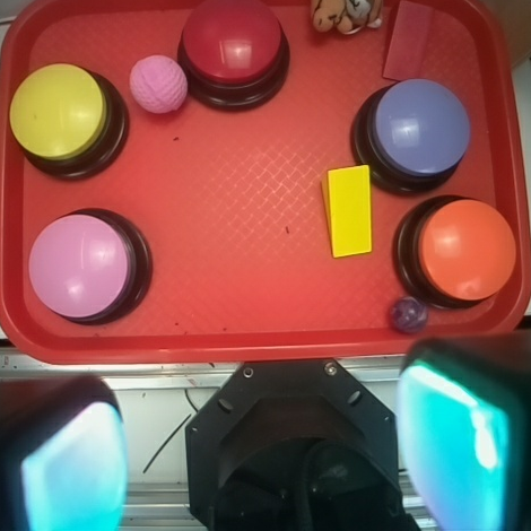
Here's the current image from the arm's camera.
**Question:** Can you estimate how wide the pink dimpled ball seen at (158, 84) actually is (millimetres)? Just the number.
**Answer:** 41

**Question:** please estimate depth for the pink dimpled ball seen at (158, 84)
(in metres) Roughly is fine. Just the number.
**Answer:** 0.26

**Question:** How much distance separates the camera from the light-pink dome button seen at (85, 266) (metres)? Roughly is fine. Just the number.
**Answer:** 0.24

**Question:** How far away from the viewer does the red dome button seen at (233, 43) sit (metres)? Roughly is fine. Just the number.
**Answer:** 0.26

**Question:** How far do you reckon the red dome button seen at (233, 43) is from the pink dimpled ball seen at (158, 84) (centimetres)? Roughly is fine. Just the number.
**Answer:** 6

